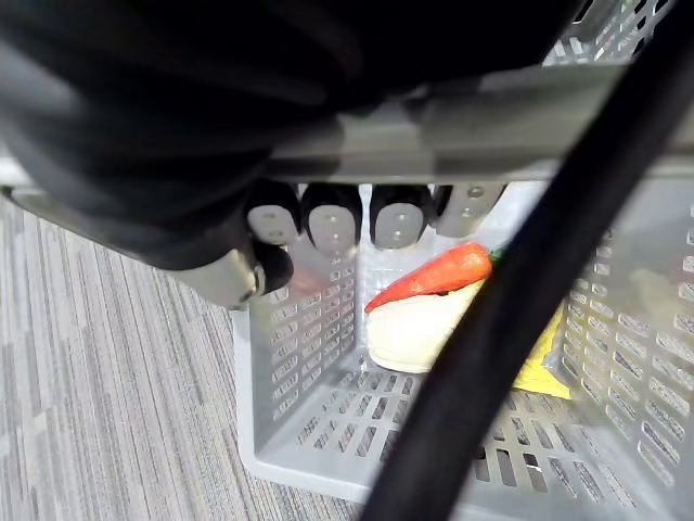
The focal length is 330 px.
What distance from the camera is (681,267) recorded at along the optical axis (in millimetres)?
170

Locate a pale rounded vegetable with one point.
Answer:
(407, 331)

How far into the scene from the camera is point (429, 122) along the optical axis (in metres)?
0.064

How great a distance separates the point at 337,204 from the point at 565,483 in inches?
9.38

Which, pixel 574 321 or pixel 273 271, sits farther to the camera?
pixel 574 321

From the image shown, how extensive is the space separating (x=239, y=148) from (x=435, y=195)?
5.7 centimetres

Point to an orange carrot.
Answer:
(434, 275)

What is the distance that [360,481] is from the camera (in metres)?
0.214

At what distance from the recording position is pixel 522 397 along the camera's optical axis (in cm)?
28.7

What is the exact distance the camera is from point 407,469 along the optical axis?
0.157 feet

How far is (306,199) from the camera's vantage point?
88 millimetres

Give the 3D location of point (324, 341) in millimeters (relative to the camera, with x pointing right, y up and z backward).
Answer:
(-13, -65, -311)

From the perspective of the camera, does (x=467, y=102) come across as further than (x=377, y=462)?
No

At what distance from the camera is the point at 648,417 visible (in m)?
0.199

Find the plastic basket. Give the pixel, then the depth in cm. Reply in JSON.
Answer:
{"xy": [287, 359], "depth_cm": 25.5}

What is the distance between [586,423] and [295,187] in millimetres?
300

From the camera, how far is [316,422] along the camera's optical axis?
267 mm

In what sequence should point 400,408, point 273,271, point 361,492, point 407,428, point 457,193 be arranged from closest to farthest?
point 407,428
point 457,193
point 273,271
point 361,492
point 400,408

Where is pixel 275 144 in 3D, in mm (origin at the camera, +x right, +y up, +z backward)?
(-13, 27, -70)

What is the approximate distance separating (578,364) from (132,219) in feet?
1.123
